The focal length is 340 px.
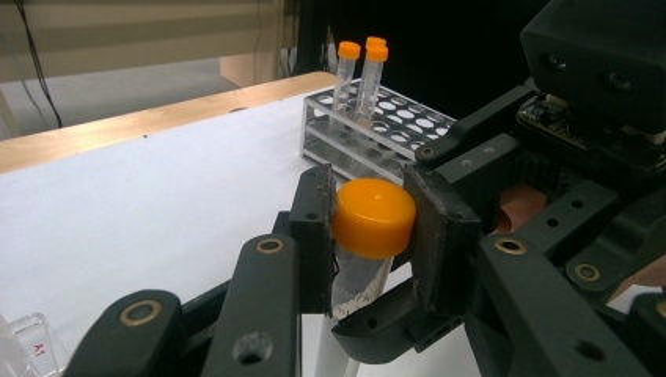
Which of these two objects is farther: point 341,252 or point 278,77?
point 278,77

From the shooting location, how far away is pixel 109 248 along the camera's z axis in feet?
0.854

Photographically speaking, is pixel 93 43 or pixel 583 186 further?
pixel 93 43

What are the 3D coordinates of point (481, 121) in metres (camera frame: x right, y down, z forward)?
(0.060, -0.027, 0.138)

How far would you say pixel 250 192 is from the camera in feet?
1.098

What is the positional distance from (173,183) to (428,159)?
0.274 meters

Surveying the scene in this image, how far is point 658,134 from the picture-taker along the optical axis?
0.104 meters

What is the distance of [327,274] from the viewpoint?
0.082 metres

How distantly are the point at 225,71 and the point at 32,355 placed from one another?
7.539 feet

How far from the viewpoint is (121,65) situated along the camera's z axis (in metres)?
1.354

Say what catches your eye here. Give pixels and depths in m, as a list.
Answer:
- tube (362,266): 0.095 m
- orange screw cap (374,217): 0.089 m

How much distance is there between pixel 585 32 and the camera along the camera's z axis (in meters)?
0.100

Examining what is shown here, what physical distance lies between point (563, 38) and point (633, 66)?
0.068 ft

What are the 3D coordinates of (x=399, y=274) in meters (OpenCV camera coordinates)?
(0.055, 0.070, 0.279)

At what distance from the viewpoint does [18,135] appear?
126.7 centimetres

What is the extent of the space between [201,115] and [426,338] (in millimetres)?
461

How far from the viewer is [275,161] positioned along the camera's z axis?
0.384 m

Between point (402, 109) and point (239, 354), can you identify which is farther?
point (402, 109)
